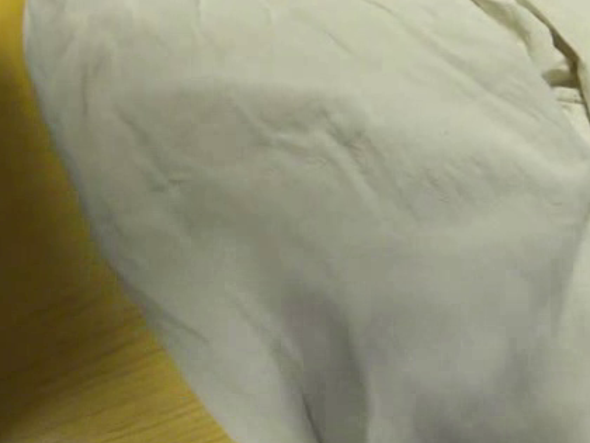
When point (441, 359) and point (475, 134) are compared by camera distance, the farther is point (475, 134).
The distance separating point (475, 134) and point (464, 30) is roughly 3.0 inches.
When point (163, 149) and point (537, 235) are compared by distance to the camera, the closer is point (537, 235).
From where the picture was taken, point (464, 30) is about 7.3 inches away.
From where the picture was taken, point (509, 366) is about 4.8 inches away.
